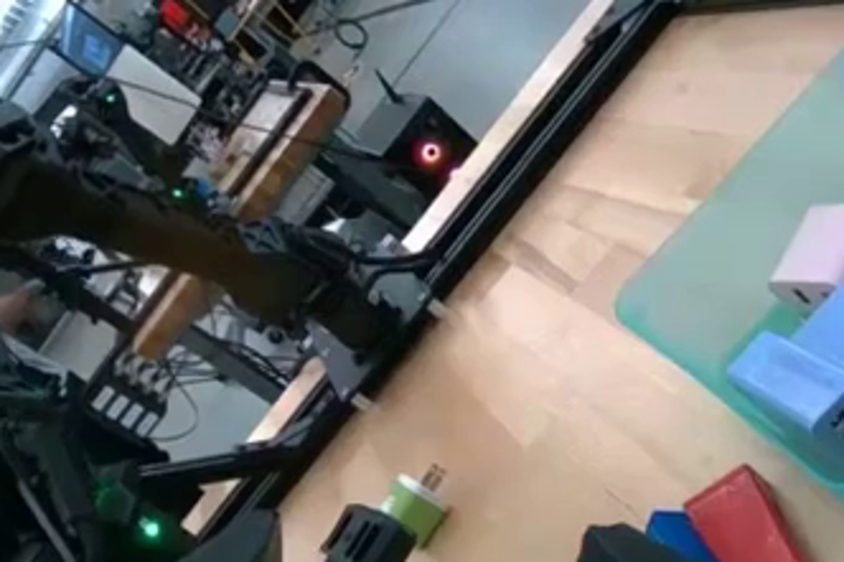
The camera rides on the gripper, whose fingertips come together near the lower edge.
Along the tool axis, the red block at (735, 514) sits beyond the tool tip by 0.21 m.
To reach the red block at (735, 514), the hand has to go right.
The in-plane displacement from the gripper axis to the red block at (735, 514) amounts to 0.15 m right and 0.11 m down.
